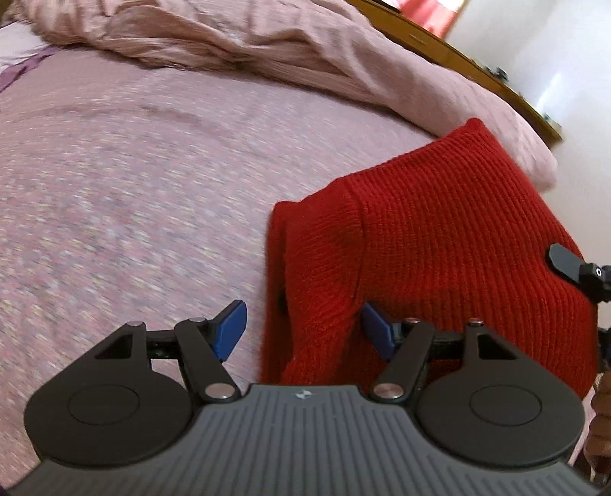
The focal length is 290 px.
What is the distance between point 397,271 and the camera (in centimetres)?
14.6

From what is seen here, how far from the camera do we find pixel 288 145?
1.243 feet

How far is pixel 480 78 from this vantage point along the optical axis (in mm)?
1742

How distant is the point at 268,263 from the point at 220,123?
0.744 feet

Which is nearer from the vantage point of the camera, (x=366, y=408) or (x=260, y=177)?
(x=366, y=408)

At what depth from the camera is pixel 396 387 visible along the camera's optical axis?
60mm

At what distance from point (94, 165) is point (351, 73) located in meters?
0.491

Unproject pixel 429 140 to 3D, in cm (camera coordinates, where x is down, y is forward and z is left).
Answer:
(-23.4, 60.4, -29.5)

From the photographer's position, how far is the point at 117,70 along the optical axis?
37.1cm

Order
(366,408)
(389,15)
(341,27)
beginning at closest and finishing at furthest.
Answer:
(366,408), (341,27), (389,15)

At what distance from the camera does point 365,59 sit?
1.632 feet

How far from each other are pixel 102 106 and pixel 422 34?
2342mm

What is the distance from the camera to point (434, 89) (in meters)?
0.533

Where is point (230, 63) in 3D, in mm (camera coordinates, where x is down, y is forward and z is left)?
(-353, 478, 151)

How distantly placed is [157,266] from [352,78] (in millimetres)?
519

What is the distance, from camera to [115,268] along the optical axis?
0.185 m

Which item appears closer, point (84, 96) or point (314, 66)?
point (84, 96)
